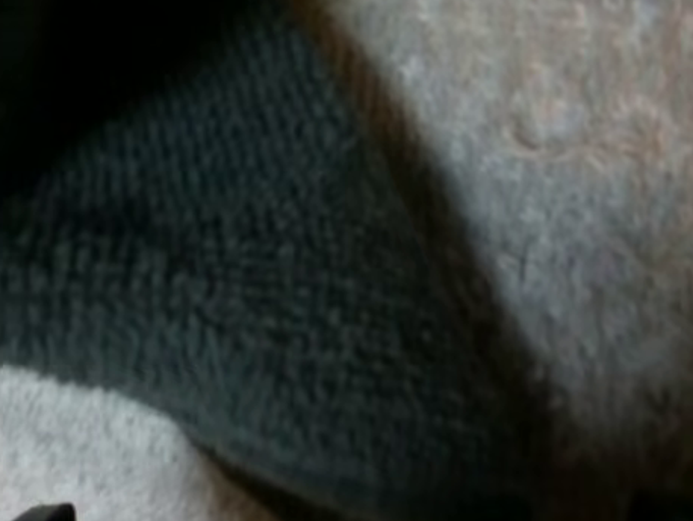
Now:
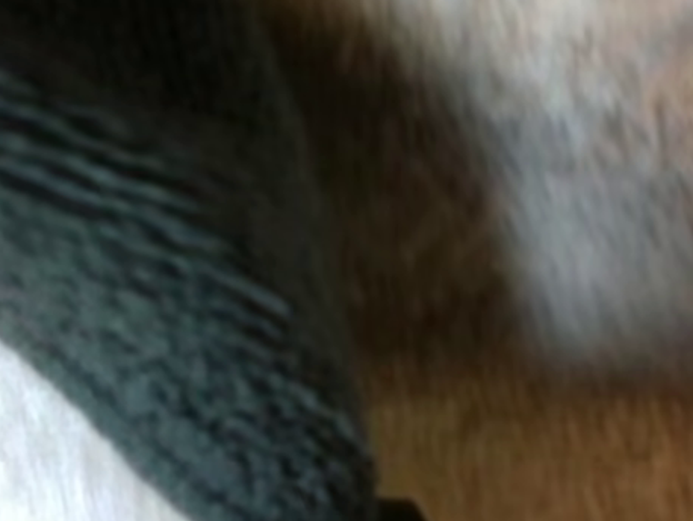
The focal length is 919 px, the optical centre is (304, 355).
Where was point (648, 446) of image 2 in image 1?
out of view
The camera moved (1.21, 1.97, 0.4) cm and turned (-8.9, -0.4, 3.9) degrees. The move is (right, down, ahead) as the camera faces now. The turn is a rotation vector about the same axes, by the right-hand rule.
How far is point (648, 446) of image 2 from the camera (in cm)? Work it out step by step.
Match in image 1: out of view, so can't triangulate
Depth by eye ≈ 13.3 cm
